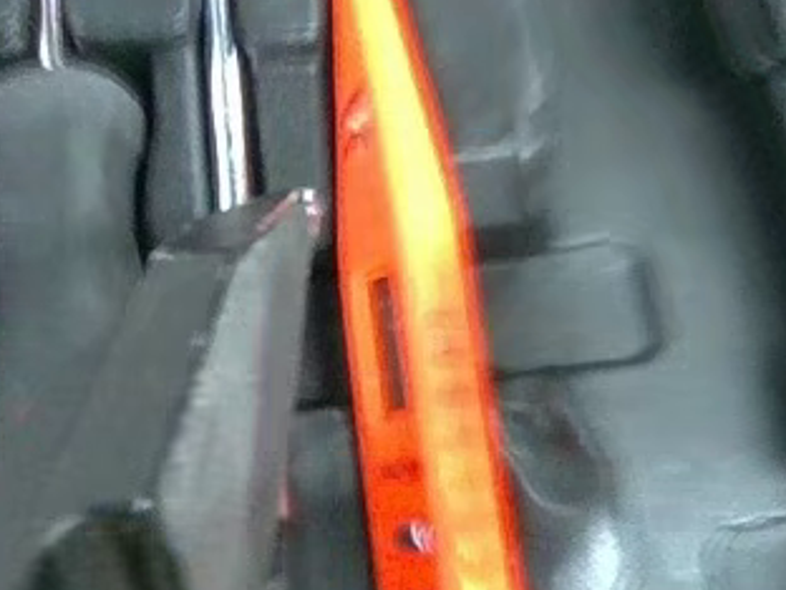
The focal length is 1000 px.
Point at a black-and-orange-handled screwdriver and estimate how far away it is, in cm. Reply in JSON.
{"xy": [447, 548], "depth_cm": 11.4}
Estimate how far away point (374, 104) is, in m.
0.13
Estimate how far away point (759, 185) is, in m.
0.16
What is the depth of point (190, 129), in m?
0.14
